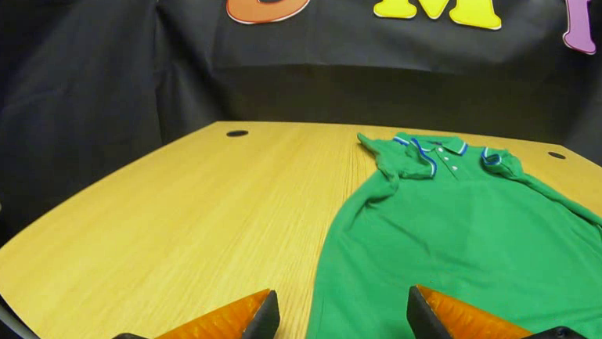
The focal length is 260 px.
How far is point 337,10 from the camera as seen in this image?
517 millimetres

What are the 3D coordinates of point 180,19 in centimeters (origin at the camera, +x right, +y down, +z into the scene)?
(-40.9, -52.8, 59.4)

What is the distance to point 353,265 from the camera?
0.641 feet

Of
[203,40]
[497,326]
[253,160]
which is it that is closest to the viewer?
[497,326]

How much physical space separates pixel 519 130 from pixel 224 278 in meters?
0.83

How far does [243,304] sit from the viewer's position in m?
0.11

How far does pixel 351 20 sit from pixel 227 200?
0.56m

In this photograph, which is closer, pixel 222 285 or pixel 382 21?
pixel 222 285

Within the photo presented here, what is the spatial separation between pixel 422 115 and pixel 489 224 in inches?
18.06

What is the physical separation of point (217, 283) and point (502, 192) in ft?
1.23

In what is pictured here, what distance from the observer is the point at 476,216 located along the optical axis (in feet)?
0.78

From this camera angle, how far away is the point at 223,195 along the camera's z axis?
32.2 centimetres

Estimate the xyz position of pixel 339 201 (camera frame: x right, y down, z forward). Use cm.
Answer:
(4.5, 4.4, 29.6)

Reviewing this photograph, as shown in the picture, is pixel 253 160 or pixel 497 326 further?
pixel 253 160

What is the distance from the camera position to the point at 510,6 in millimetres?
365

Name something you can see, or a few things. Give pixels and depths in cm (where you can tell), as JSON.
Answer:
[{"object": "wooden worktop", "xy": [171, 225]}, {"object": "green polo shirt", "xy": [468, 250], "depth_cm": 19.0}]

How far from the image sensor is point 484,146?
1.584 feet

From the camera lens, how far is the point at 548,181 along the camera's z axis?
0.926ft
